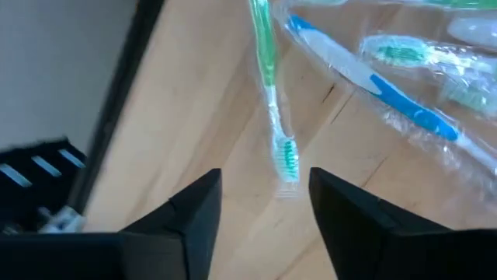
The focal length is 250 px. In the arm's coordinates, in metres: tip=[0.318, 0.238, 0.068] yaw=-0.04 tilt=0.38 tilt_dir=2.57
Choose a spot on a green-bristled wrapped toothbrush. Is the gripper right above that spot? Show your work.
Green-bristled wrapped toothbrush: at (273, 109)
Going straight down, the gripper lands at: (294, 149)
Error right in the image: about -0.015 m
Error up in the image: about 0.026 m
Image right, in the arm's axes = (cos(yaw), sin(yaw)) = (cos(-0.04), sin(-0.04)) = (0.999, -0.040)
Image up, in the arm's axes = (-sin(yaw), cos(yaw)) = (0.040, 0.999)
Move = error right * image right + error up * image up = -0.015 * (0.999, -0.040) + 0.026 * (0.040, 0.999) = (-0.014, 0.027) m
New position = tip + move = (0.318, 0.238) + (-0.014, 0.027) = (0.304, 0.265) m
Length of the move = sqrt((-0.014)^2 + 0.027^2) = 0.030 m
Lined up (within 0.02 m)? 0.030 >= 0.02, so no
